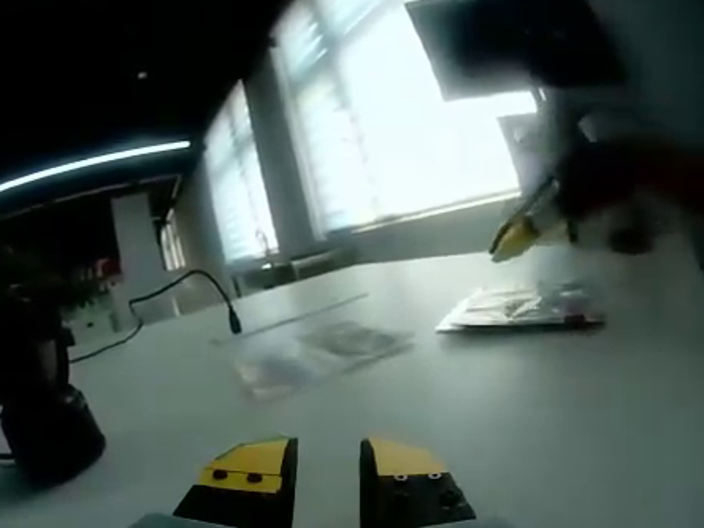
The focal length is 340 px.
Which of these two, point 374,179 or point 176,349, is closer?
point 176,349

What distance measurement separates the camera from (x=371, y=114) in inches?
68.50

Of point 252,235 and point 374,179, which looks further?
point 252,235

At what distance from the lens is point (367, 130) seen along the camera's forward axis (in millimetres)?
1794

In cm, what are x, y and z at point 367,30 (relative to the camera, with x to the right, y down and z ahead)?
(11.9, -132.9, 156.9)

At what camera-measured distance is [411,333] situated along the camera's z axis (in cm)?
36.9

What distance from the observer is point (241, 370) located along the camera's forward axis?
14.35 inches

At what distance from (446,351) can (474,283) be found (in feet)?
0.93

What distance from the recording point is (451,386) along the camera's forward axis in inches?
8.70

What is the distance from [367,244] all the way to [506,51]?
143.7 cm

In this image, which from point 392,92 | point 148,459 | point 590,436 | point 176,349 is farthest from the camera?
point 392,92

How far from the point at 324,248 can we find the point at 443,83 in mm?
1698

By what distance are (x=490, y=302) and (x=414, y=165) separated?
1351mm

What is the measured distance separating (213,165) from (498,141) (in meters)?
3.48

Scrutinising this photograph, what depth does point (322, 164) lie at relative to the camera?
2.17m

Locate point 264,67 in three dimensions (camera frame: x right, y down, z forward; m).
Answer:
(-0.680, -1.677, 2.405)

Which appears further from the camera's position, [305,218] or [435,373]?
[305,218]

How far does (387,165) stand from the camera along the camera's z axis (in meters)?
1.75

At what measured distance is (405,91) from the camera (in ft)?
5.00

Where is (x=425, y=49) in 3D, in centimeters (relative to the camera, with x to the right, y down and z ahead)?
(20.8, -57.7, 75.3)

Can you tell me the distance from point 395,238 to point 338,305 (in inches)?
49.10

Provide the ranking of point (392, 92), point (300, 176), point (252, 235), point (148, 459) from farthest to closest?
point (252, 235)
point (300, 176)
point (392, 92)
point (148, 459)

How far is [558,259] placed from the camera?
1.775 feet
